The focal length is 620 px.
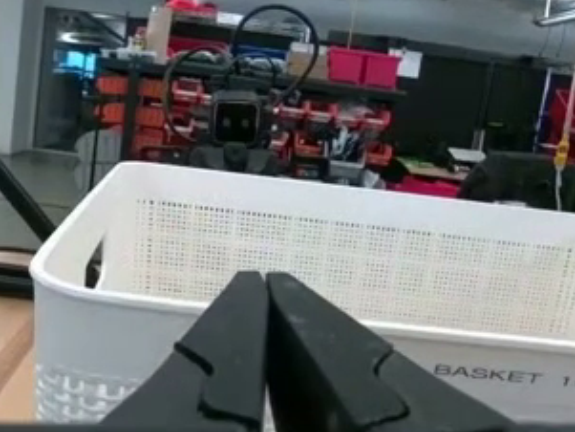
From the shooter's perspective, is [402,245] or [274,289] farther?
[402,245]

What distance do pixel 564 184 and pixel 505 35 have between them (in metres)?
2.465

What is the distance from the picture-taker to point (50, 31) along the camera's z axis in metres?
4.410

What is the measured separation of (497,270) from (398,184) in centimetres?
189.7

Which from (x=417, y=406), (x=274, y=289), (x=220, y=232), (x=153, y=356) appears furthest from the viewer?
(x=220, y=232)

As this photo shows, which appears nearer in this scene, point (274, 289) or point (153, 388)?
point (153, 388)

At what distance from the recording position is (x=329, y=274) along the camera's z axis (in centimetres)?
45.7

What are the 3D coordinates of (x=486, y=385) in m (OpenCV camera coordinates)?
(0.053, 0.046, 0.180)

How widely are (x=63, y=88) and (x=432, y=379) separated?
4.840 m

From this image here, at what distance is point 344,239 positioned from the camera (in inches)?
17.92

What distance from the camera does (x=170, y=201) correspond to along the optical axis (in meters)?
0.434

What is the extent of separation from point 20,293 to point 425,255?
19.13 inches

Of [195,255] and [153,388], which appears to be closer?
[153,388]

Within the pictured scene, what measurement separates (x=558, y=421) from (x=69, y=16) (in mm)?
4819

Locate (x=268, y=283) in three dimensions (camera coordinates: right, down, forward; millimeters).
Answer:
(-3, 11, 98)

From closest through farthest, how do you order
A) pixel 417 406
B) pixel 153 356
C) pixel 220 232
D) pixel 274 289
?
pixel 417 406 < pixel 274 289 < pixel 153 356 < pixel 220 232

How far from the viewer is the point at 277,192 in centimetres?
44.4

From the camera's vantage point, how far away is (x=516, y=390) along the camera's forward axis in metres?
0.182

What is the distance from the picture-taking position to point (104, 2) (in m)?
4.437

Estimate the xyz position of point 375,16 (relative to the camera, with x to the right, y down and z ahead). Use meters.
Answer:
(0.601, -1.399, 4.396)

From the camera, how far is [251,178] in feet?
1.440

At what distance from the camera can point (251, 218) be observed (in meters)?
0.444

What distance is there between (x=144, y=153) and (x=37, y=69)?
2.622 m
